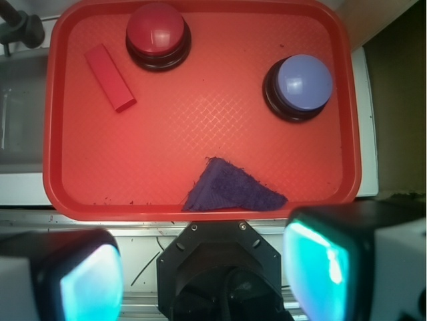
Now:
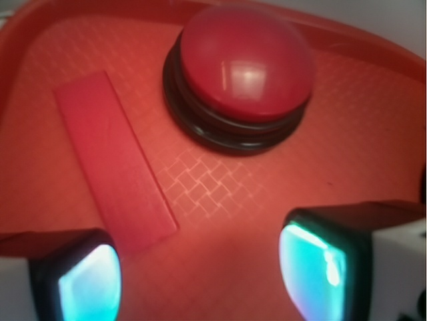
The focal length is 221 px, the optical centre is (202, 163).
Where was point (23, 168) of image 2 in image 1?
[76, 87]
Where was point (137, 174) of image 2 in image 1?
[118, 82]
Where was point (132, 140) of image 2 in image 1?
[115, 70]
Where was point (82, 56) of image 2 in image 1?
[92, 37]
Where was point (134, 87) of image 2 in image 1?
[116, 48]
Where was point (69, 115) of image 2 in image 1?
[91, 63]
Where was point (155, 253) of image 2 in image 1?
[129, 112]
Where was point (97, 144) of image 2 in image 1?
[103, 73]
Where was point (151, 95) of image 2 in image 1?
[123, 51]
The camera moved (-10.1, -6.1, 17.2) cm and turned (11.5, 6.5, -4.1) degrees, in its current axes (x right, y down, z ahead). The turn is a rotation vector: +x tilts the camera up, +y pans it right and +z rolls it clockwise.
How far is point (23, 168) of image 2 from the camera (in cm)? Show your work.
In image 1: (76, 87)
Lens distortion: too large to triangulate
Estimated depth: about 10.8 cm
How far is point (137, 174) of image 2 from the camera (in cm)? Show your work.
In image 1: (118, 82)
Lens distortion: small
With the camera's turn undone = (118, 82) rotated by (-11.5, -6.5, 4.1) degrees = (98, 120)
Disparity in y = 120 - 174 = -54 px
Pixels from centre = 120 - 163 = -43 px
Depth = (focal length * move down - pixels from centre * move ahead) / disparity = (221 * (-6.1) - (-43) * 17.2) / (-54) = (-1348.1 - (-739.6)) / (-54) = -608.5 / (-54) = 11.3 cm
